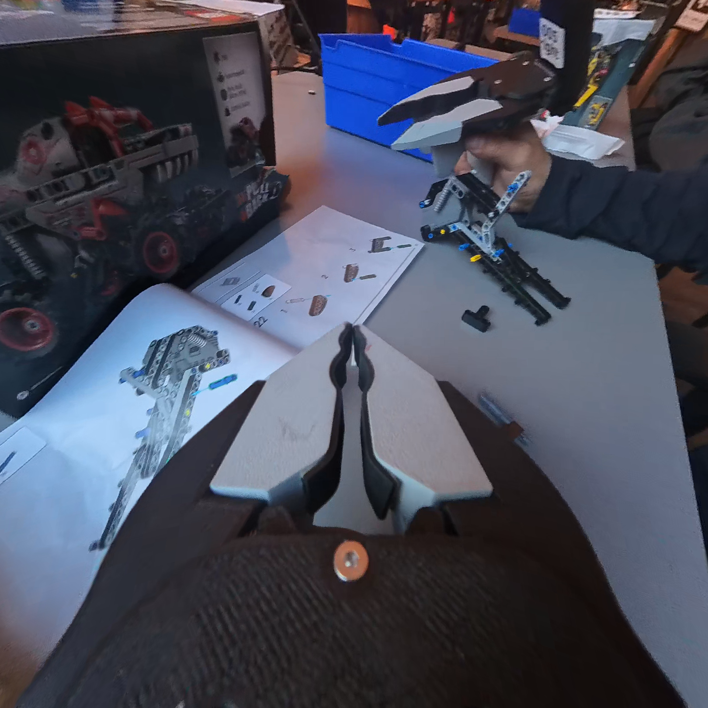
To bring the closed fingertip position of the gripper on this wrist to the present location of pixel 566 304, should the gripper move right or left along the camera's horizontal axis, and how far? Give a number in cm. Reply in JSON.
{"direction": "right", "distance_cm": 19.4}

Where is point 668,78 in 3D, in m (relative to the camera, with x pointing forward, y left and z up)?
(0.826, -0.875, 0.766)

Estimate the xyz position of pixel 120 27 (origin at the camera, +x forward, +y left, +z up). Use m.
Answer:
(0.149, 0.117, 0.164)

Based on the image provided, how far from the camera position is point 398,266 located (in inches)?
11.18

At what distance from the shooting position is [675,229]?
318 millimetres

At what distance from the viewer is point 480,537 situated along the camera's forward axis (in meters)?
0.057

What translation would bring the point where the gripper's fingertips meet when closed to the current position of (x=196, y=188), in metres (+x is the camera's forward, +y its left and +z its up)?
(0.059, 0.112, 0.102)

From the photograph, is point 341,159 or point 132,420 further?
point 341,159

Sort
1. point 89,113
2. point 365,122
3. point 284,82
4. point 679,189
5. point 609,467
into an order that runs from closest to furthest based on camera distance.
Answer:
point 89,113 < point 609,467 < point 679,189 < point 365,122 < point 284,82

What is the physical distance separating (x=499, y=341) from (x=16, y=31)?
0.310 m

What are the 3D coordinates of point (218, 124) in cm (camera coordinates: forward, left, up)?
(20.7, 9.5, 16.0)

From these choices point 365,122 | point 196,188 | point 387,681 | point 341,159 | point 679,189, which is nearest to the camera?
point 387,681

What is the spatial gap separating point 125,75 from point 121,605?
8.69 inches

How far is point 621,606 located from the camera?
0.143 m

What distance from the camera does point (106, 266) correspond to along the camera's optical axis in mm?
175

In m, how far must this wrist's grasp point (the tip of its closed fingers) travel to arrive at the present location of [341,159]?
0.378

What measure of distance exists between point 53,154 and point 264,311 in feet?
0.425

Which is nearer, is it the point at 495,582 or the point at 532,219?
the point at 495,582

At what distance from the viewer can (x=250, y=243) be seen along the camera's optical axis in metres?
0.285

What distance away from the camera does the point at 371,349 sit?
11.1 cm

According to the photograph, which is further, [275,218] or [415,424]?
[275,218]

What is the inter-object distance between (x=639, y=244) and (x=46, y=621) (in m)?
0.553

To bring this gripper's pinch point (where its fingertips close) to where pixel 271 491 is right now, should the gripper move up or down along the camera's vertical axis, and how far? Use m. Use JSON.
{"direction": "down", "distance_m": 0.045}

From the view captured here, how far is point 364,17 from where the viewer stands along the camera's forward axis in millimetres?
2806

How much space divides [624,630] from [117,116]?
254mm

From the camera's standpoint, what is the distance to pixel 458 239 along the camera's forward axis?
11.33 inches

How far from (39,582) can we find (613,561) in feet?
0.886
